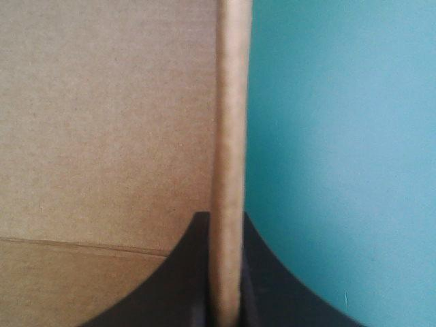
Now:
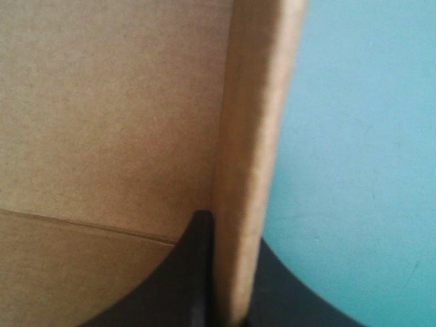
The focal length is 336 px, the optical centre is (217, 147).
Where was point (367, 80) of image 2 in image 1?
[345, 199]
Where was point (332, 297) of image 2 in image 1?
out of view
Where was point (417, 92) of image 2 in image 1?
[385, 217]
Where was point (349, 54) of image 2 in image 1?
[332, 177]
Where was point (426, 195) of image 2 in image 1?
[385, 306]
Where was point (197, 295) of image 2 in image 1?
on the gripper
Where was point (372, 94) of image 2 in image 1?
[347, 210]
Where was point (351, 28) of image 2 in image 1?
[336, 159]
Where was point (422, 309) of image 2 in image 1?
out of view
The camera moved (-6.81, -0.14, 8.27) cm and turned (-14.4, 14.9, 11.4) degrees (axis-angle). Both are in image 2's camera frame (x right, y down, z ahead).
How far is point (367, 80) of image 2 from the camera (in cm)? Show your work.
In image 1: (345, 199)
Lens distortion: small
Without the rotation = (345, 199) rotated by (14.4, -14.9, -11.4) degrees = (251, 97)
Parallax in x = 251 - 367 = -116 px
Pixels from centre = 251 - 217 = 34 px
Depth = (focal length * move right - pixels from centre * move ahead) / parallax = (336 * (-6.81) - 34 * 8.27) / (-116) = (-2288.16 - 281.18) / (-116) = -2569.34 / (-116) = 22.1 cm
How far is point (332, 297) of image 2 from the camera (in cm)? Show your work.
In image 1: out of view, so can't triangulate
Estimated depth: about 23.0 cm
